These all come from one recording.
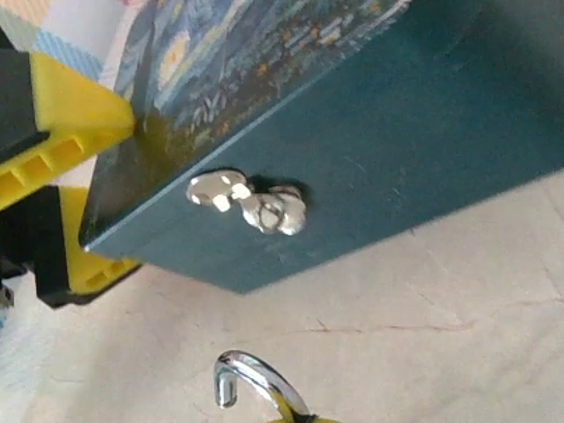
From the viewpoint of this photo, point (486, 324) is 14.8cm away.
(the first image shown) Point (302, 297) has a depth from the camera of 21.6cm.
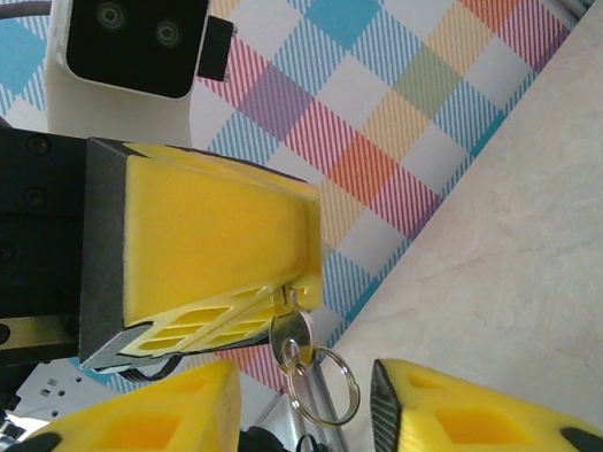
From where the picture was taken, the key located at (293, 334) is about 10.6cm away.
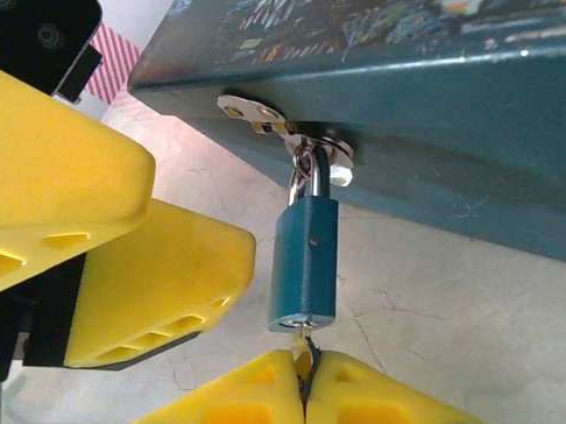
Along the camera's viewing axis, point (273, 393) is 7.4cm out.
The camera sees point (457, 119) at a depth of 6.1cm.
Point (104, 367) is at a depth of 14.9cm.
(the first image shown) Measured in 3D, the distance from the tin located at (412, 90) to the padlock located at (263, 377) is 6.9cm.
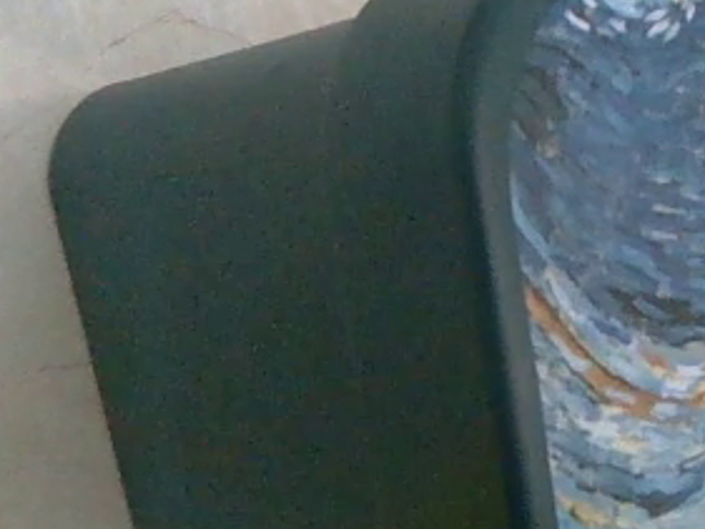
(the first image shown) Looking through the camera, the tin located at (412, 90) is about 12.2cm away.
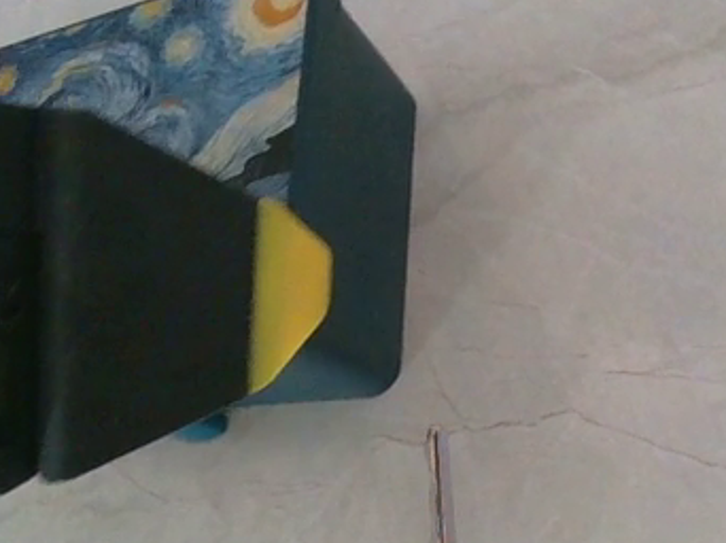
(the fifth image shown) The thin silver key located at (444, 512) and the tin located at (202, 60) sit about 16.2cm from each other.
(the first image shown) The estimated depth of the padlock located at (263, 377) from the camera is 9.4cm.
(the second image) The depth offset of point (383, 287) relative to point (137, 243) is 60.7cm.
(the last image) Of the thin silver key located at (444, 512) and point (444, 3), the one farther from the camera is point (444, 3).
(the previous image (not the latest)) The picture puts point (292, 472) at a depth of 8.3cm.
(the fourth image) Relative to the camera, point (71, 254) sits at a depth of 11.6cm.
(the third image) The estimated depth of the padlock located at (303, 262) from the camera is 8.7cm.
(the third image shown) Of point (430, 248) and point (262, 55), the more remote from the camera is point (430, 248).
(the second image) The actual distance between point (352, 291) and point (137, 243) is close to 69.7cm.
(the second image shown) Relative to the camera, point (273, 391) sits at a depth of 78.4cm.
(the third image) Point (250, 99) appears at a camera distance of 9.6cm.
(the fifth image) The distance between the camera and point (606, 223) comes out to 26.9cm.
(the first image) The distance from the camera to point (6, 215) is 26.4cm.
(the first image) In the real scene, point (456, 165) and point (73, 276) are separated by 19.1cm, point to point.
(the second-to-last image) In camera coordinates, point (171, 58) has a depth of 12.7cm.
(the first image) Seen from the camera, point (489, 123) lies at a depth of 13.1cm.
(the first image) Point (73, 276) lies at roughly 26.2cm from the camera.
